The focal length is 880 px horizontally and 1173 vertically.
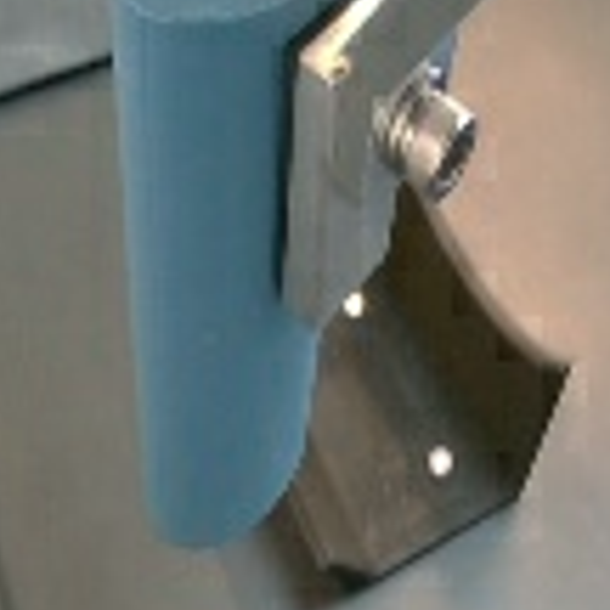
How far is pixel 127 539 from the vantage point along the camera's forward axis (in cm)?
37.7

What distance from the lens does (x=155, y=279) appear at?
13.6 centimetres

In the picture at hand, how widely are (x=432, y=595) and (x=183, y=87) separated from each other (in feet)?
0.968

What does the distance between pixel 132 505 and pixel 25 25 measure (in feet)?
0.795

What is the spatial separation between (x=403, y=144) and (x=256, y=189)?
0.87 inches

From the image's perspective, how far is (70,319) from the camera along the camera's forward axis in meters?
0.434

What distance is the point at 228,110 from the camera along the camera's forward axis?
0.116 metres

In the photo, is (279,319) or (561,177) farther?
(561,177)

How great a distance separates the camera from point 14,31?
0.506 m

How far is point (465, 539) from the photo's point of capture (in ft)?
1.288

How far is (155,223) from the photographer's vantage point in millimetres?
129

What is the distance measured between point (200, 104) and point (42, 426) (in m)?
0.313

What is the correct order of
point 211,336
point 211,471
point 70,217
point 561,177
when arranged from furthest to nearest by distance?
point 561,177, point 70,217, point 211,471, point 211,336

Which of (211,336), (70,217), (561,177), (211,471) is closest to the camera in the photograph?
(211,336)

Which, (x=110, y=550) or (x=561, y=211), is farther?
(x=561, y=211)

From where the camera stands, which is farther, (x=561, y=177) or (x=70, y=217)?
(x=561, y=177)

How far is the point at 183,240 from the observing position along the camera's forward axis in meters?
0.129

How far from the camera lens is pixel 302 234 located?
0.419 feet

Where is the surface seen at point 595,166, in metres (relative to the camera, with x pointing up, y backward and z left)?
(0.058, -0.517, -0.162)

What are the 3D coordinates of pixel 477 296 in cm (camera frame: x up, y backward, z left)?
(0.2, -38.7, -7.2)

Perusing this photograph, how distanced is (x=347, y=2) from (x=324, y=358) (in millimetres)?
314

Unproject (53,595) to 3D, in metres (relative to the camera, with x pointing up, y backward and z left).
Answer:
(-0.093, -0.361, 0.106)

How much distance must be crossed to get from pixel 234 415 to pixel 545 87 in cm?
43.8
